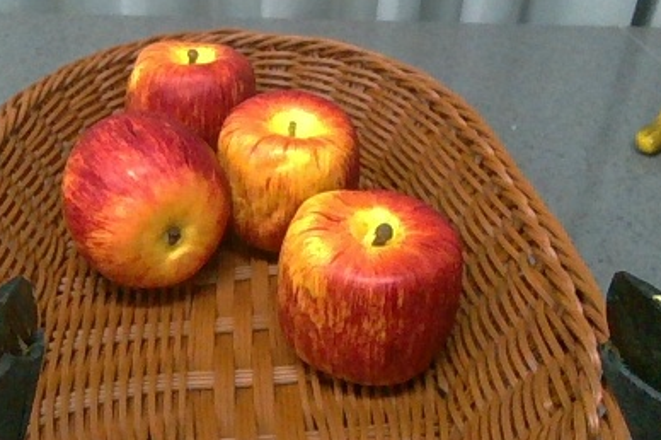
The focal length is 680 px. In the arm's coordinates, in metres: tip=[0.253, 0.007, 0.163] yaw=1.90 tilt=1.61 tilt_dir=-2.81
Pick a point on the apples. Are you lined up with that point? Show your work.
Apples: pixel (368, 287)
Where the gripper would land, going straight down: below the image
Offset right in the image ≈ 0.034 m
Offset up in the image ≈ 0.099 m
Image right, in the arm's axes = (cos(yaw), sin(yaw)) = (cos(1.90), sin(1.90)) = (-0.323, 0.946)
Image up, in the arm's axes = (-sin(yaw), cos(yaw)) = (-0.946, -0.323)
Move = offset right · image right + offset up · image up = 0.034 · (-0.323, 0.946) + 0.099 · (-0.946, -0.323) = (-0.105, 0.000) m
New position = tip + move = (0.253, 0.007) + (-0.105, 0.000) = (0.148, 0.007) m
Length of the move = √((-0.105)² + 0.000²) = 0.105 m
Lined up (within 0.02 m)? 0.105 ≥ 0.02, so no
